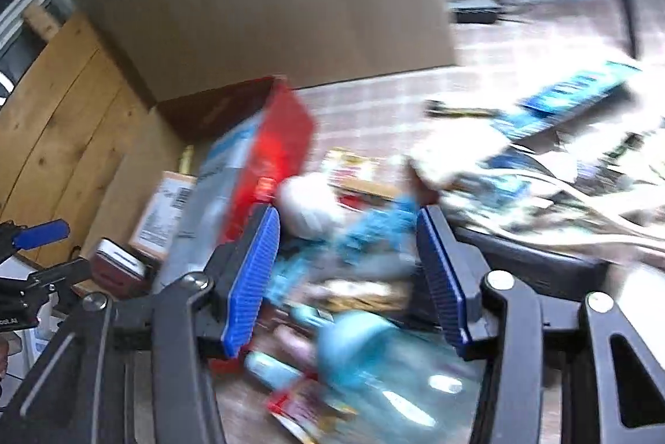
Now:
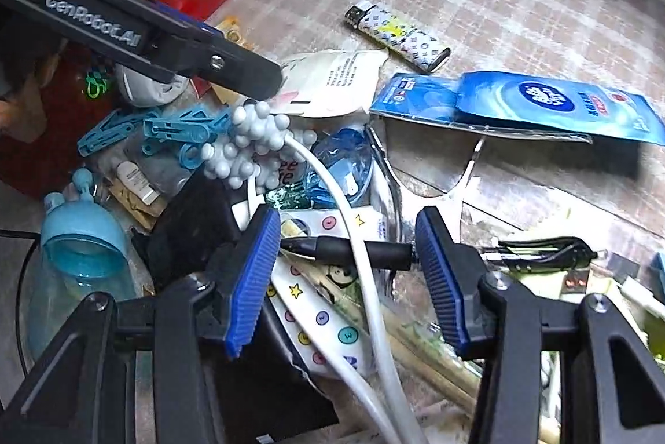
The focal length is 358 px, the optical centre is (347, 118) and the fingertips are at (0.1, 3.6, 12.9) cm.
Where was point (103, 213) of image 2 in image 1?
[364, 314]
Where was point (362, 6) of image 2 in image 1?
[434, 98]
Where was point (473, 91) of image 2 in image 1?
[540, 105]
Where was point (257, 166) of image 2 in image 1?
[469, 204]
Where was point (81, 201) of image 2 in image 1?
[334, 319]
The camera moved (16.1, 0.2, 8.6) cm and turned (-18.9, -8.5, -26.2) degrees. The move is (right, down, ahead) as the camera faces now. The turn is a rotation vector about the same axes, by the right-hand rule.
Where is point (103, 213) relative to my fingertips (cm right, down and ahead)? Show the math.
Match in image 1: (364, 314)
Lens distortion: too large to triangulate
Depth ≈ 18.4 cm
Right of the camera ≈ -15.6 cm
Down from the camera ≈ 6.0 cm
Offset = (right, down, depth) − fingertips = (-15.6, 6.0, 18.4) − (0.1, 3.6, 12.9) = (-15.7, 2.4, 5.5) cm
Between the fingers? no
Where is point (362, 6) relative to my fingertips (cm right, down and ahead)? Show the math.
Match in image 1: (434, 98)
Lens distortion: small
With the camera's turn undone = (434, 98) rotated by (18.9, 8.5, 26.2) degrees = (527, 33)
Shift in x = 527 − 362 = 165 px
Pixels from centre = 527 − 347 = 180 px
Depth = (focal length × move right − pixels from centre × move ahead) ÷ shift = (358 × 16.1 − 180 × 8.6) ÷ 165 = (5763.8 − 1548) ÷ 165 = 4215.8 ÷ 165 = 25.6 cm
Right of the camera ≈ 1.1 cm
Down from the camera ≈ -8.3 cm
Offset = (right, down, depth) − fingertips = (1.1, -8.3, 25.6) − (0.1, 3.6, 12.9) = (1.0, -11.9, 12.7) cm
Between the fingers? no
